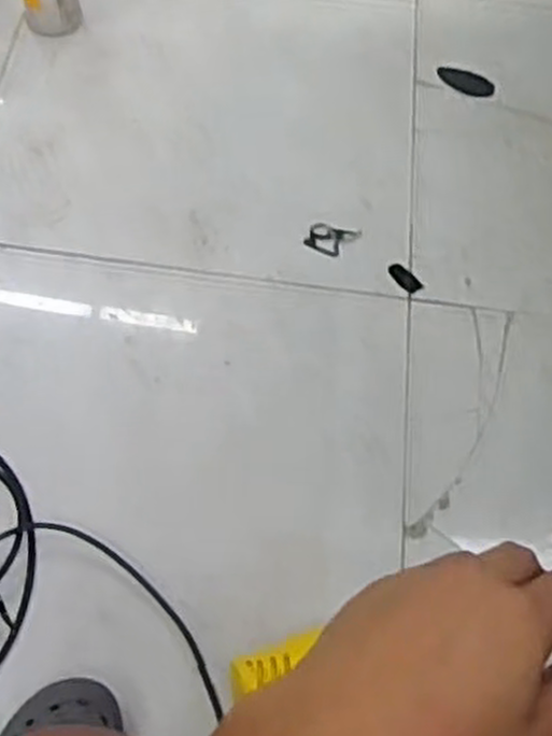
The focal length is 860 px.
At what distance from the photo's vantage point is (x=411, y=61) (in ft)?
4.450

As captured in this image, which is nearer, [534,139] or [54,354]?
[54,354]

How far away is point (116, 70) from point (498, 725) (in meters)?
1.178

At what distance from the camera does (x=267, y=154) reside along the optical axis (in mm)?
1223

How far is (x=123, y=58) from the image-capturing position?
4.252ft

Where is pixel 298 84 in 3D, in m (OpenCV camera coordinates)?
(0.031, -0.426, 1.308)

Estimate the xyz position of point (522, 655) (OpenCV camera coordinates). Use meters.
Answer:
(0.085, 0.100, 0.306)

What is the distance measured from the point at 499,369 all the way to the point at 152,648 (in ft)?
1.744

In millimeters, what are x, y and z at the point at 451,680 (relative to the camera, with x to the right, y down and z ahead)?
(59, 106, 296)

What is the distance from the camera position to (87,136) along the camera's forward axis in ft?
3.906

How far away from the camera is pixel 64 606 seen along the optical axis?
84.6cm

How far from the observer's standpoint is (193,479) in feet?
3.189

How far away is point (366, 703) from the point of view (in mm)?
289

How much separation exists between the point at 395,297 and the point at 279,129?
0.334 m

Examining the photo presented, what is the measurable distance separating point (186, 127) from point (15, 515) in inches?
24.34

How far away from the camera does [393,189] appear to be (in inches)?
47.22

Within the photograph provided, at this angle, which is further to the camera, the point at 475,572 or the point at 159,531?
the point at 159,531

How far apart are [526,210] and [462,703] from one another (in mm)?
999

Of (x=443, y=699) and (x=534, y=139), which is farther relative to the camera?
(x=534, y=139)

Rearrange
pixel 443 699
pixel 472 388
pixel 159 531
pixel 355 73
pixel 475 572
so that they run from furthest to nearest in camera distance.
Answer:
pixel 355 73 > pixel 472 388 > pixel 159 531 > pixel 475 572 > pixel 443 699

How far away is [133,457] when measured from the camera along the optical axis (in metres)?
0.975

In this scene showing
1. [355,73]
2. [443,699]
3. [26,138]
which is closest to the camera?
[443,699]

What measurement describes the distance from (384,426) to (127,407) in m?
0.302
